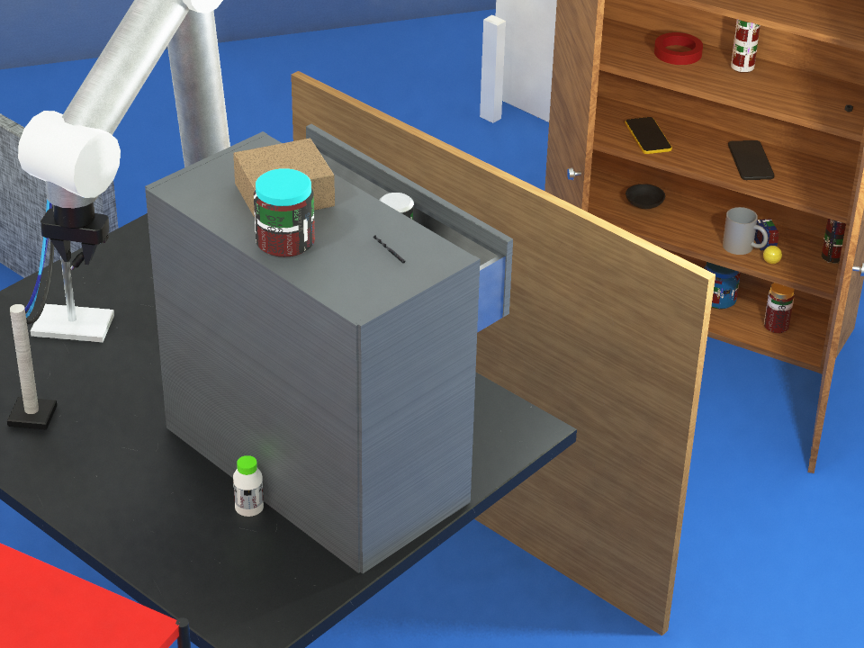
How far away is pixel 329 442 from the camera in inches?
106.61

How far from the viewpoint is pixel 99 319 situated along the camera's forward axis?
3272 millimetres

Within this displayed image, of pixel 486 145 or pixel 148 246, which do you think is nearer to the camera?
pixel 148 246

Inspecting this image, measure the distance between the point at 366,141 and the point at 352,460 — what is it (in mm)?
1124

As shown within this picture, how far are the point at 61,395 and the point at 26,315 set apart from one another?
0.19 m

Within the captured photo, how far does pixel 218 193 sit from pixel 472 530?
4.563 ft

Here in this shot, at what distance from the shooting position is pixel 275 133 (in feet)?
17.11

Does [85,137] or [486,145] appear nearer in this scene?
[85,137]

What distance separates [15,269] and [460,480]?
2.10m

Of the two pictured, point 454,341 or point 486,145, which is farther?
point 486,145

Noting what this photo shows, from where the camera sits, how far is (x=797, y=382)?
4.37 meters

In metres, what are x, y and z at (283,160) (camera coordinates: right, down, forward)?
(-0.218, -0.239, 2.752)

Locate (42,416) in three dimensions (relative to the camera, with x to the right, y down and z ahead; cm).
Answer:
(-63.4, 15.0, 306.2)

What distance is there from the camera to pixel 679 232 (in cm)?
445.6

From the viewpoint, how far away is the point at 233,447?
9.606 ft

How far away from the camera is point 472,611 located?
3768mm

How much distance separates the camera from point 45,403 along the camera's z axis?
3088 mm
